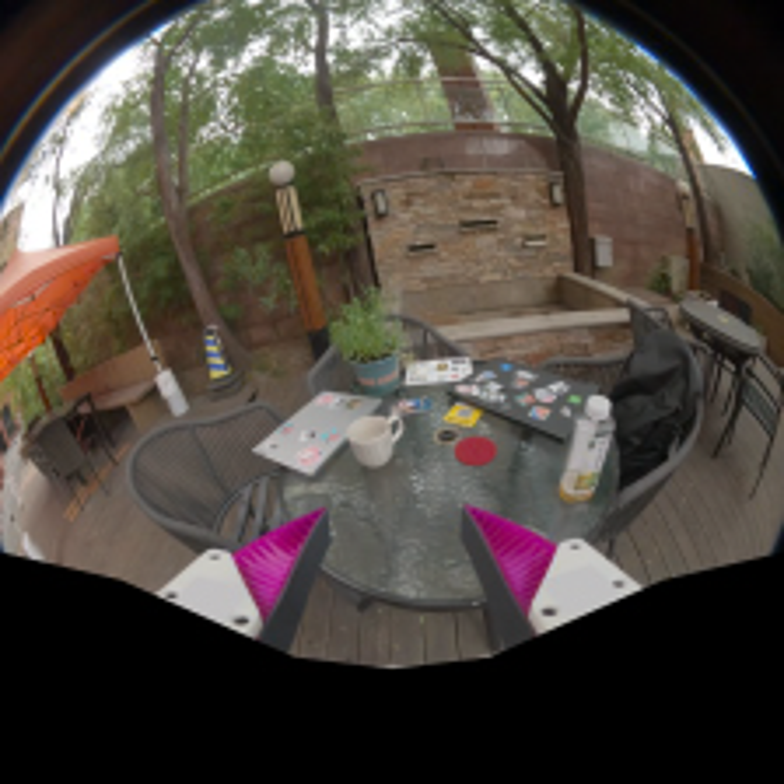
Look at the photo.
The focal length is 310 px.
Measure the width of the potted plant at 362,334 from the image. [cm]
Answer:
It measures about 17.6 centimeters.
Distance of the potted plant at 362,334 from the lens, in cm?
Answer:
Roughly 81.3 centimeters from the viewpoint.
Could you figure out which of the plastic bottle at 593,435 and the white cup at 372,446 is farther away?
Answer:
That's the white cup.
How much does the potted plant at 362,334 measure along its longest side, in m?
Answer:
Approximately 0.271 meters.
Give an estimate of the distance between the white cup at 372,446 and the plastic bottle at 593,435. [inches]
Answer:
It comes to 15.7 inches.
